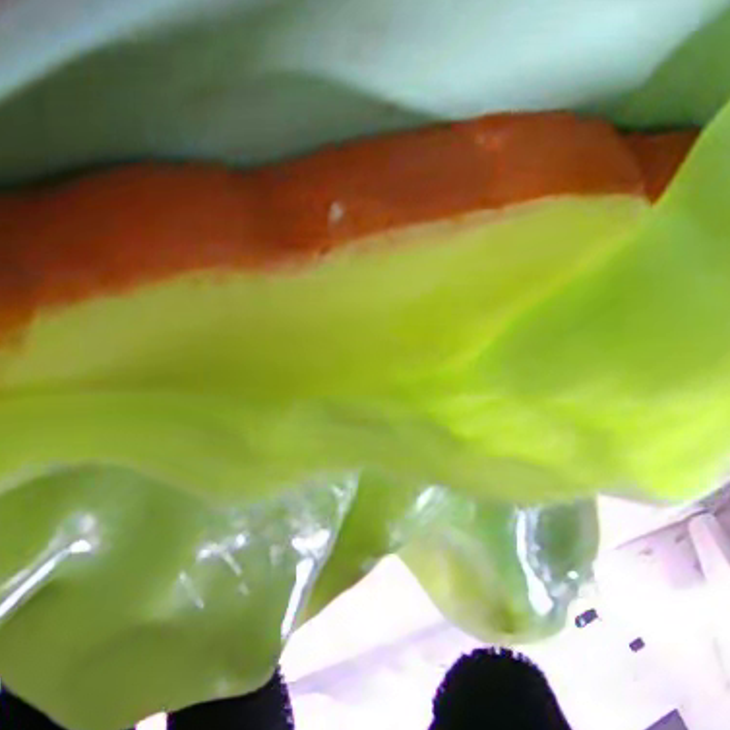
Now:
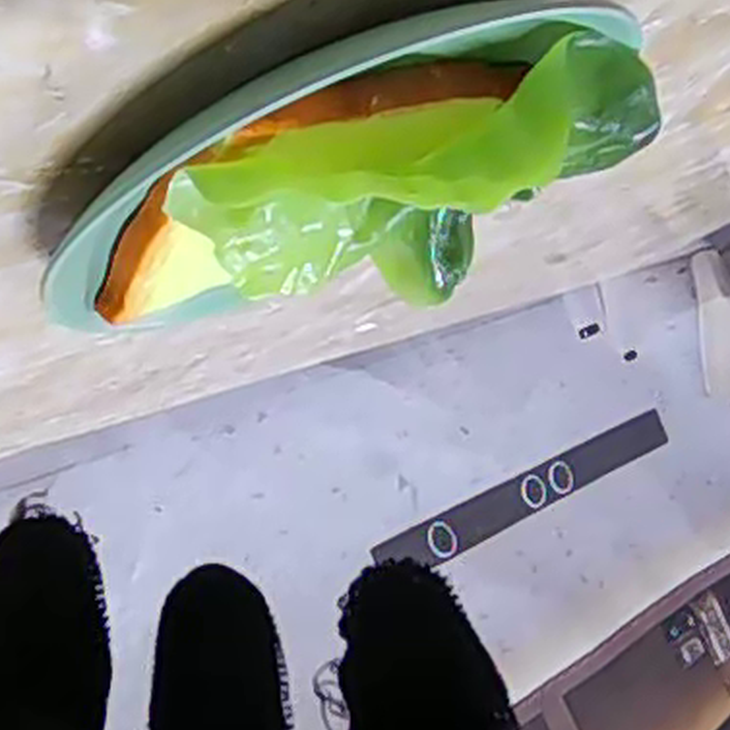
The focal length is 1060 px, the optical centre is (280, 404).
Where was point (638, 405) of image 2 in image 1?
[656, 707]
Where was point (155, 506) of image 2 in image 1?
out of view
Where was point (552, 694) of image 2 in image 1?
out of view
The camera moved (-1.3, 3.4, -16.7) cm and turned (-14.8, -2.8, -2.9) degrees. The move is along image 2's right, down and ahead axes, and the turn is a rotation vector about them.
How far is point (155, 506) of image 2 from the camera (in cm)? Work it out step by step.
In image 1: out of view, so can't triangulate
Estimated depth ≈ 70.9 cm
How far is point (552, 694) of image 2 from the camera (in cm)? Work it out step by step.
In image 1: out of view, so can't triangulate
Estimated depth ≈ 84.2 cm
